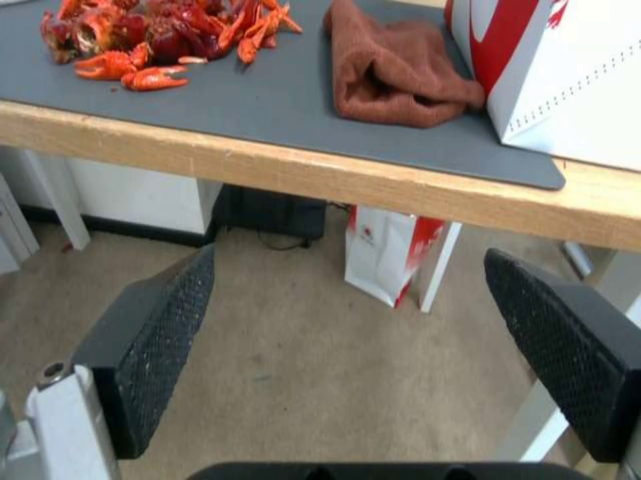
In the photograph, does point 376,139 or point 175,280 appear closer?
point 175,280

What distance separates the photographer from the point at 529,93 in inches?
9.35

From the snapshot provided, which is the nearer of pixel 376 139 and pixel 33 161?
pixel 376 139

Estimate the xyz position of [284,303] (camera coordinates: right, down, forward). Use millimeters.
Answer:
(-127, 154, 1160)

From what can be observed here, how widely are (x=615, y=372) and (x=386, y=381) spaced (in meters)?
1.008

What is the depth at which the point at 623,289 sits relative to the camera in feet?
1.250

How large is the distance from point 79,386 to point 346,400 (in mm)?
986

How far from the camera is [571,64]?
8.82 inches

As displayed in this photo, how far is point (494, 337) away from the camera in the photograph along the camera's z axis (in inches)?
44.56

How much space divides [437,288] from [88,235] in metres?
1.295

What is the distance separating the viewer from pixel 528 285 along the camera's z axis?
99 mm

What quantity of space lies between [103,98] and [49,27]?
80mm

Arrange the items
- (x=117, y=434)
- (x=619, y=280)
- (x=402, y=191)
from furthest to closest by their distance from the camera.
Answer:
(x=619, y=280), (x=402, y=191), (x=117, y=434)

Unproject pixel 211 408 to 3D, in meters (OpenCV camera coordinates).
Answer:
(-0.313, 0.349, 0.936)

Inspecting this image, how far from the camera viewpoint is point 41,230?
4.084 feet

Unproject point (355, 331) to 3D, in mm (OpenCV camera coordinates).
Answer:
(120, 218, 1118)

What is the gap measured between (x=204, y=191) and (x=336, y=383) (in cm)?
69.9

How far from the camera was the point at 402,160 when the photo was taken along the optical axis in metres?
0.232

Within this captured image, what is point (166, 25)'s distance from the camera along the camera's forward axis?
0.934 ft

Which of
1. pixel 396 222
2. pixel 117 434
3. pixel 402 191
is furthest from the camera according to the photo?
pixel 396 222

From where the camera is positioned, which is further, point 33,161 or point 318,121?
point 33,161

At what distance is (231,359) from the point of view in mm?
1025

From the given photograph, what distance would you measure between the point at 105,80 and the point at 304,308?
93.5cm
